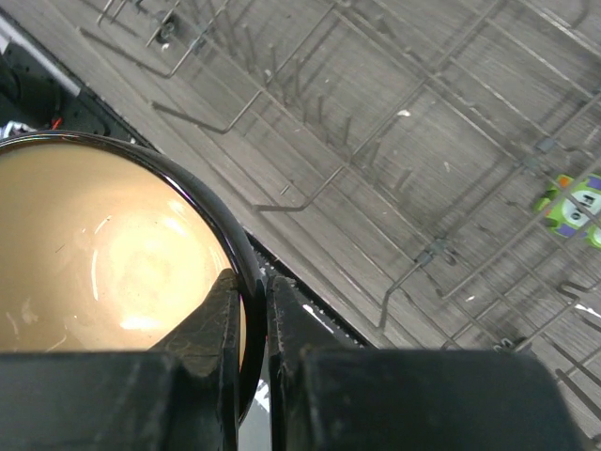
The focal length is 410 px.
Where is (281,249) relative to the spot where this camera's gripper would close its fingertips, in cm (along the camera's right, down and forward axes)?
(-0.5, 0.6, 28.6)

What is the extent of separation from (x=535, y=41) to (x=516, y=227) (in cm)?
16.1

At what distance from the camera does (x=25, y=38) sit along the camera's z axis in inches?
19.95

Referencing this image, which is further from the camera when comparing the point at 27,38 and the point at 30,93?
the point at 27,38

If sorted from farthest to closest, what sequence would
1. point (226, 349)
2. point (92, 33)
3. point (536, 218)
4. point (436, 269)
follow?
1. point (92, 33)
2. point (436, 269)
3. point (536, 218)
4. point (226, 349)

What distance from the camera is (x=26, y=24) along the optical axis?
0.505 metres

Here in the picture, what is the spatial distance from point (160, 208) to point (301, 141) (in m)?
0.285

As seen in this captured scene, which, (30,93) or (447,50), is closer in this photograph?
(447,50)

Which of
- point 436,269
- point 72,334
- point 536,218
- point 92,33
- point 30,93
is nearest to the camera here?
point 72,334

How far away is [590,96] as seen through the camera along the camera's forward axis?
1.187 feet

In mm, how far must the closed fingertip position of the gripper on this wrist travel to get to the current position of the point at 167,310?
51

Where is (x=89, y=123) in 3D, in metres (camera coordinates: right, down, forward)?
(-0.261, -0.126, 0.481)

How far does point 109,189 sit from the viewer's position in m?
0.145

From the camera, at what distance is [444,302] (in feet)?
1.302

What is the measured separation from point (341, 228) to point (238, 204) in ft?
0.377

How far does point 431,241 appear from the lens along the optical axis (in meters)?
0.397

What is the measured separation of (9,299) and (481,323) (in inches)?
14.79

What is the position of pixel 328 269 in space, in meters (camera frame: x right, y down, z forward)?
(0.028, 0.045, 0.423)

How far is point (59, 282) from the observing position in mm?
158

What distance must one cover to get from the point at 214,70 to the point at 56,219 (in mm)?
340

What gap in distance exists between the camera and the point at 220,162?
447 mm

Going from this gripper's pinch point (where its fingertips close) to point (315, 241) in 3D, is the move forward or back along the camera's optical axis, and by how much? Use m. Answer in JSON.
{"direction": "forward", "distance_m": 0.277}

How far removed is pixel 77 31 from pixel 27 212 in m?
0.458

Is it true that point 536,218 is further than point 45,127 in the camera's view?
No

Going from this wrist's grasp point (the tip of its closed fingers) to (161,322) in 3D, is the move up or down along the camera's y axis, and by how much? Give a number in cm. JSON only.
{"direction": "down", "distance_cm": 2.3}

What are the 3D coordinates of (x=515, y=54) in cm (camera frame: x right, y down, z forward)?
(18.7, -15.0, 37.3)

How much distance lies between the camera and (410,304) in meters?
0.405
